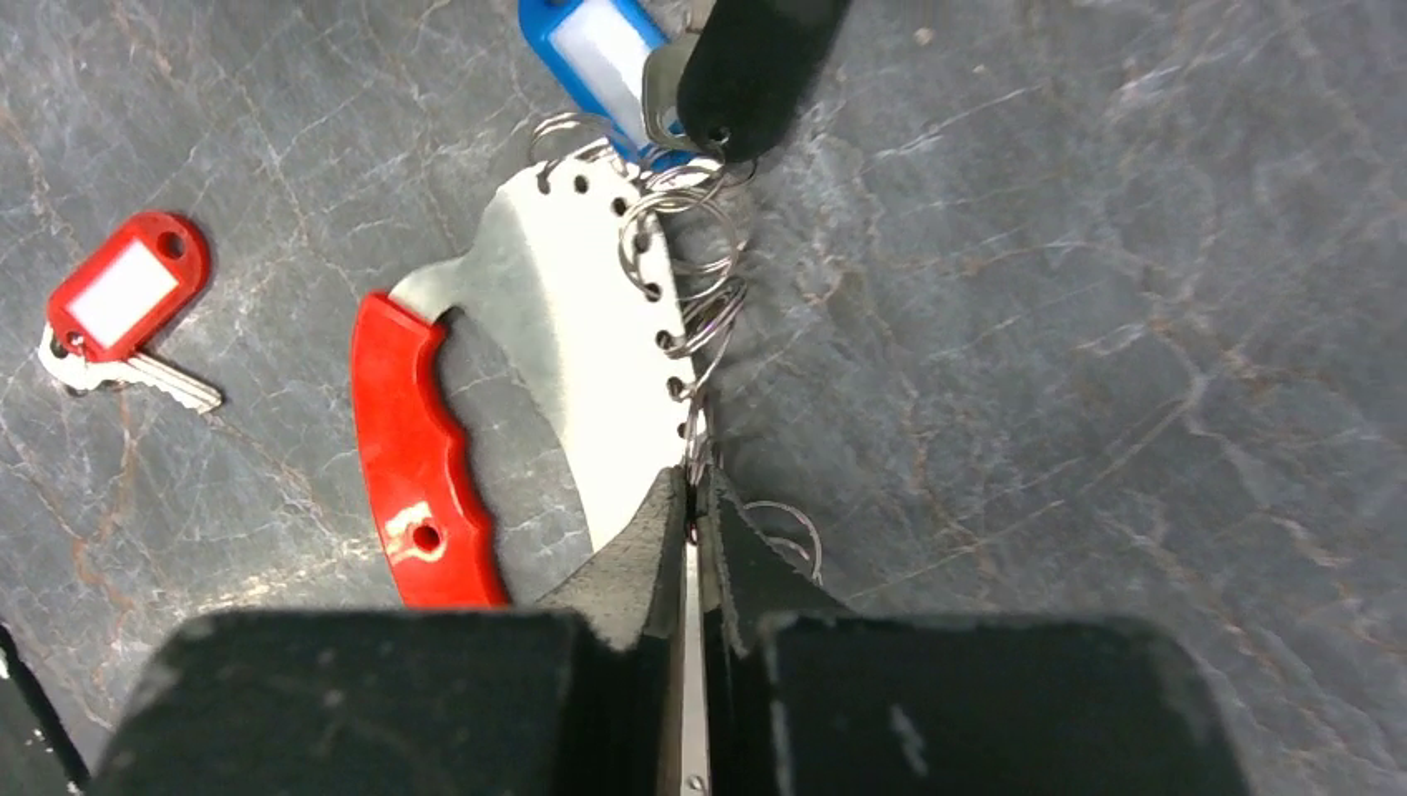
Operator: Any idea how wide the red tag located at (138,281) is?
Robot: It measures about 24 millimetres.
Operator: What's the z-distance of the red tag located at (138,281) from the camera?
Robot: Its depth is about 176 millimetres.
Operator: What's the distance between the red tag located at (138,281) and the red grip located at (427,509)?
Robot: The distance is about 92 millimetres.
